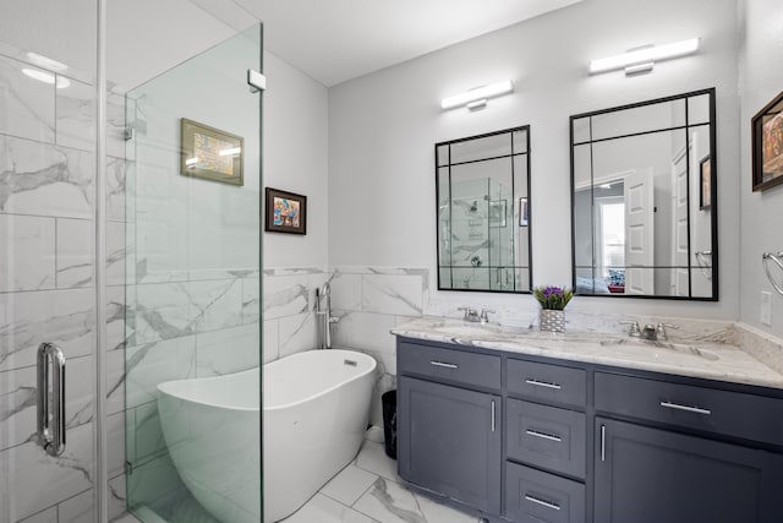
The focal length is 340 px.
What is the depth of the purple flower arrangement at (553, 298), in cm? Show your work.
Endpoints: (533, 293), (573, 296)
Actual size ≈ 22.2 cm
Size in the image = sqrt((573 - 533)^2 + (296 - 293)^2) = 40 px
Distance = focal length * actual size / size in the image = 340 * 22.2 / 40 = 188.7 cm
